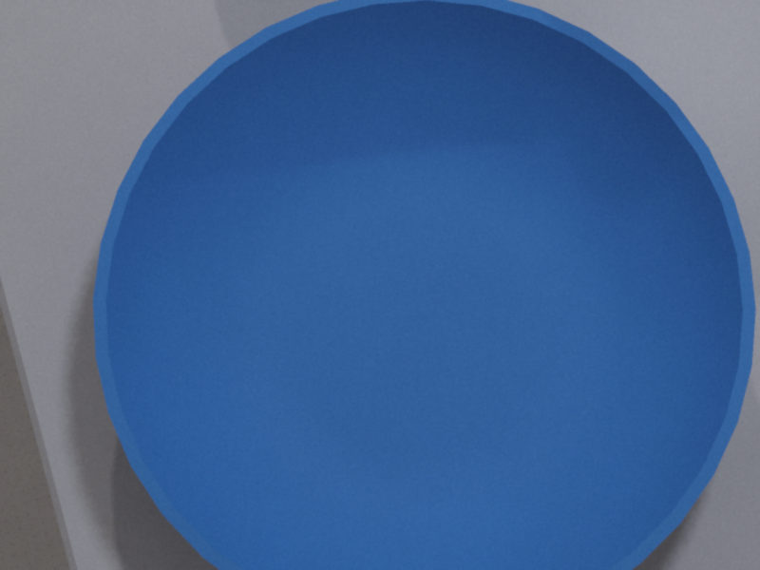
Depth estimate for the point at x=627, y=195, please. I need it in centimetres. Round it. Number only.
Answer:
48
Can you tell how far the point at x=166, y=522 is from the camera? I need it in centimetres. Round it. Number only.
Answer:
48
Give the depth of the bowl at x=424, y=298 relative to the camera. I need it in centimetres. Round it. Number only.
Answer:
49
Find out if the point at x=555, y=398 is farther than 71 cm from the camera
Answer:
No
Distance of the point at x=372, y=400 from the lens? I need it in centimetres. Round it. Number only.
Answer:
48
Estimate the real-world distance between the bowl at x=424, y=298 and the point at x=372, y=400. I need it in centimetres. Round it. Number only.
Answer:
3
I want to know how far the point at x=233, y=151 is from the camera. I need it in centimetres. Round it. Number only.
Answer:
48
